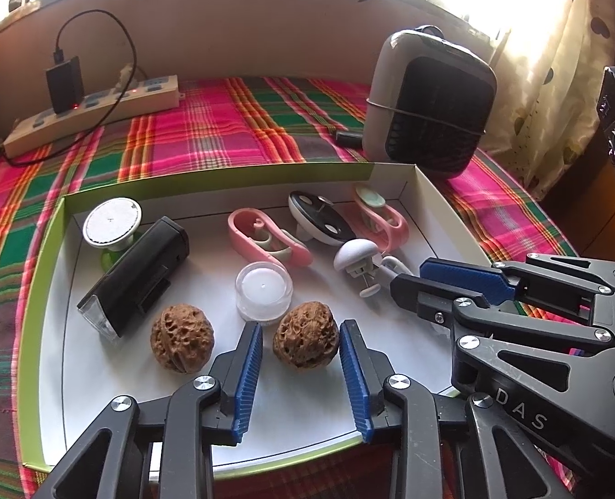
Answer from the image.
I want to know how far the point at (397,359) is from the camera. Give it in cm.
Roughly 13.2 centimeters
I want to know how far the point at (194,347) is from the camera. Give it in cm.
Roughly 9.9 centimeters
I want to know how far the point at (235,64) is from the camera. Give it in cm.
Roughly 36.6 centimeters
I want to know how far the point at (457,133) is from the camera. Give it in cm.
Roughly 20.9 centimeters
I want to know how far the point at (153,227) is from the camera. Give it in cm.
Roughly 12.3 centimeters
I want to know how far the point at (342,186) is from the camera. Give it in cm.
Roughly 18.8 centimeters
